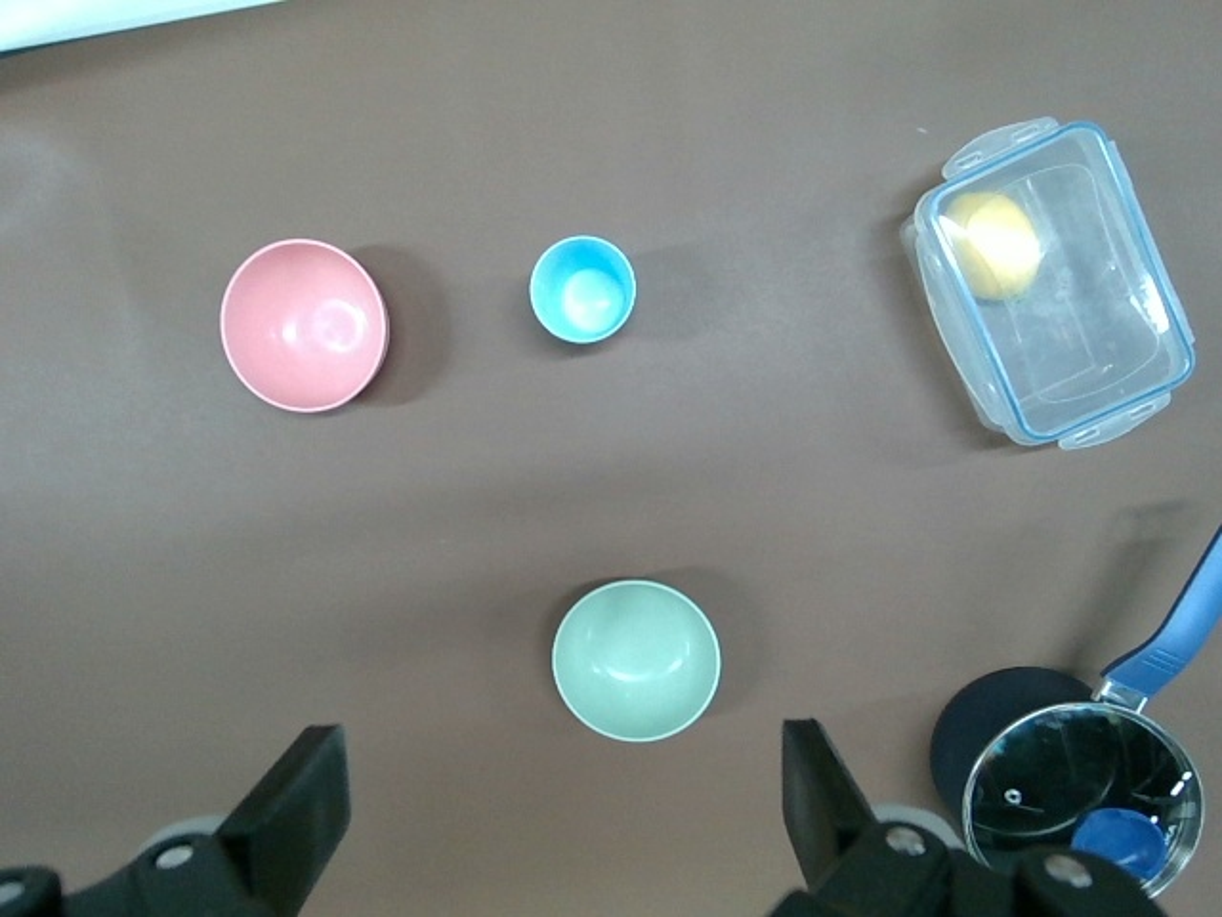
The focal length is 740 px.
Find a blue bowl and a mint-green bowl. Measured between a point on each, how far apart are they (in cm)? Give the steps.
Blue bowl: pixel (583, 285), depth: about 59.3 cm
Mint-green bowl: pixel (634, 650), depth: about 63.5 cm
Gap across the image: about 30.6 cm
Depth gap = 63.5 - 59.3 = 4.2 cm
Straight-line distance = sqrt(gap across the image^2 + depth gap^2) = sqrt(30.6^2 + 4.2^2) = 30.9 cm
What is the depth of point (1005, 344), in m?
0.54
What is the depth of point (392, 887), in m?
0.68
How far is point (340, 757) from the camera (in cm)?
14.8
